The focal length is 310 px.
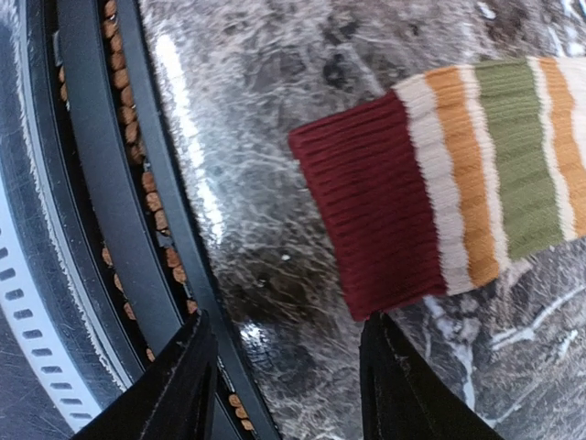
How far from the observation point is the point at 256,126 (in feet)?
0.340

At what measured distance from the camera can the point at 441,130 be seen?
0.319 ft

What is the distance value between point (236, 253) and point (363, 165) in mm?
54

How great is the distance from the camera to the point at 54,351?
4.66 inches

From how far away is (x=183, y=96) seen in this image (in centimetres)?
10.2

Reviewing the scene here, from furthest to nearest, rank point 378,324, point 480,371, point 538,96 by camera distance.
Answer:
point 480,371
point 538,96
point 378,324

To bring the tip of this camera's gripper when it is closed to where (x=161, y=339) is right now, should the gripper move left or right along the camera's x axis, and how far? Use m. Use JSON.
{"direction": "left", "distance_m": 0.053}

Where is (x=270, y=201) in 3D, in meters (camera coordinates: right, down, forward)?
(-0.005, -0.007, 0.108)

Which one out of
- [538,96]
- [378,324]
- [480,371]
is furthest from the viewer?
[480,371]

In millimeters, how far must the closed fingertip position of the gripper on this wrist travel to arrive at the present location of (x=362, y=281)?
36

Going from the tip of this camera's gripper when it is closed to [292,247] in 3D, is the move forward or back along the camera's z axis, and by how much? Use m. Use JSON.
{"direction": "forward", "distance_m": 0.031}

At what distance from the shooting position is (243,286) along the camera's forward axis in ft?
0.375

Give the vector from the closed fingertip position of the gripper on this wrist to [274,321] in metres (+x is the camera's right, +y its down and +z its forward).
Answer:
(-0.005, 0.009, 0.036)

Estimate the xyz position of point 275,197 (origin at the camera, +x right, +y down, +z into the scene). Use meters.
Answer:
(-0.003, -0.008, 0.108)

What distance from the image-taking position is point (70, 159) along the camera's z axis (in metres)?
0.106

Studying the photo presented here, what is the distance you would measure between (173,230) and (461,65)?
12.2 cm

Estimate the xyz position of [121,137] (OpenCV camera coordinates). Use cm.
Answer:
(-6.1, -3.1, 10.5)

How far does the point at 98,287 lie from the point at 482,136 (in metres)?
0.164

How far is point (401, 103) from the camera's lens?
9.4cm

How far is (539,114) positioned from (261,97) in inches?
4.43

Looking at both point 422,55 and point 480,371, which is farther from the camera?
point 480,371

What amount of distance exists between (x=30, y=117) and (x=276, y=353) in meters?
0.145

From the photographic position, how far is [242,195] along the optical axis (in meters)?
0.108

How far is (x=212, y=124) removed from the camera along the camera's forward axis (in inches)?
4.07

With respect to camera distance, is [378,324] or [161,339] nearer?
[378,324]

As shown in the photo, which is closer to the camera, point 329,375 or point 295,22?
point 295,22

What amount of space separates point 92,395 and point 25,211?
9.6cm
